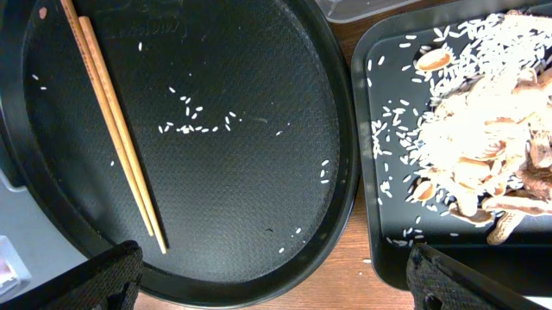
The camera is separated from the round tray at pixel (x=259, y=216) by 26.3cm.
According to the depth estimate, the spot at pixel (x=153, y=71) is 24.2cm from the camera.
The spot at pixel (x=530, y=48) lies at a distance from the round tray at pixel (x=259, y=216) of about 22.9cm.
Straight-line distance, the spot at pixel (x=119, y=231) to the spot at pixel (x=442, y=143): 33.9cm.
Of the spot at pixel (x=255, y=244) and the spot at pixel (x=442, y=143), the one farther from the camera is the spot at pixel (x=255, y=244).
